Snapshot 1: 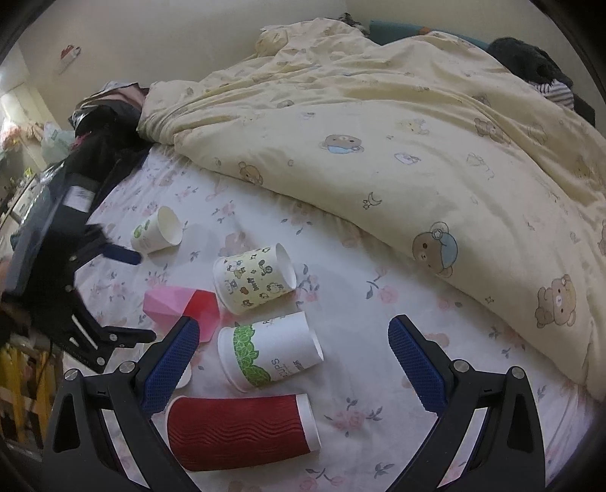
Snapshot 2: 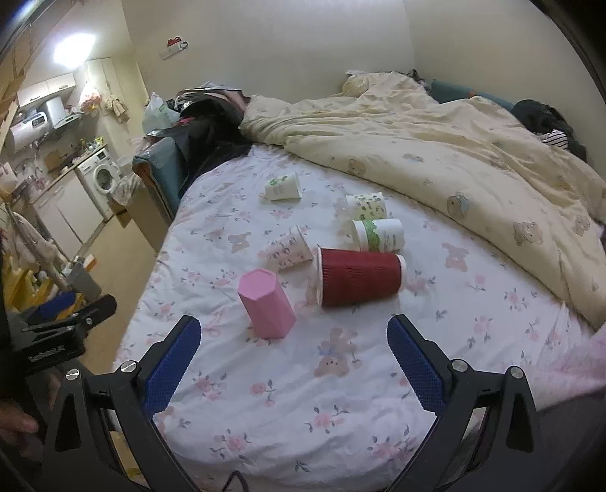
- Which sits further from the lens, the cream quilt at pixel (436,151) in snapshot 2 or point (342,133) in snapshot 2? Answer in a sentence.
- That's point (342,133) in snapshot 2.
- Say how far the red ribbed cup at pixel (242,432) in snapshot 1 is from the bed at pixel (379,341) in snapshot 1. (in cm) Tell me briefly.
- Roughly 15.1 cm in a straight line.
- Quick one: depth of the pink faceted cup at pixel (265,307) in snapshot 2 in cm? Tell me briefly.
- 27.6 cm.
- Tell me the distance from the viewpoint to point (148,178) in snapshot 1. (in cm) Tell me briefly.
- 53.4 cm, roughly.
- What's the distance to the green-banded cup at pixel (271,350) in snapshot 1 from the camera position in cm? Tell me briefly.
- Depth: 18.1 cm.
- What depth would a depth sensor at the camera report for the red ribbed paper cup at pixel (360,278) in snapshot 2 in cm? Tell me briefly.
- Somewhere near 30.1 cm.
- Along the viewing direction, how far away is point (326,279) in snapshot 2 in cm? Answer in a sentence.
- Point (326,279) in snapshot 2 sits about 29.6 cm away.
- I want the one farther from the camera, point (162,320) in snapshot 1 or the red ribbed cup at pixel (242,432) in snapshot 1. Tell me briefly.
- Point (162,320) in snapshot 1.
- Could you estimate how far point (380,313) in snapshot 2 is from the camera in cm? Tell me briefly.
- Approximately 31.3 cm.
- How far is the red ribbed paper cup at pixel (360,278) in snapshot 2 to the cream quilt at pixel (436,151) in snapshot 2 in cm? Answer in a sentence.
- I get 46.4 cm.
